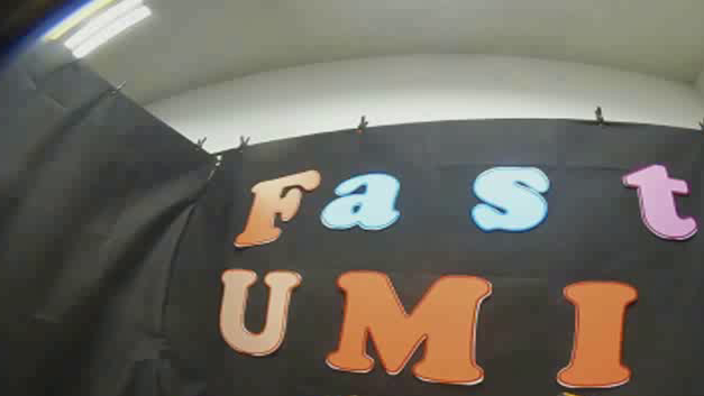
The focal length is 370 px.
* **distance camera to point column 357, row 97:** 159 centimeters
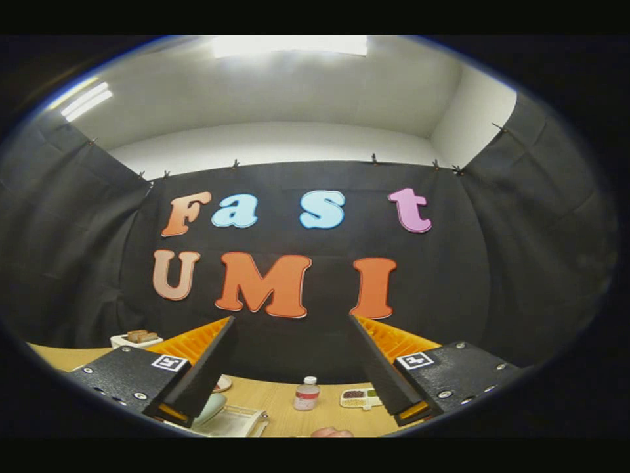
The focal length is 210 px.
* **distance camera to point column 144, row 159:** 125 centimeters
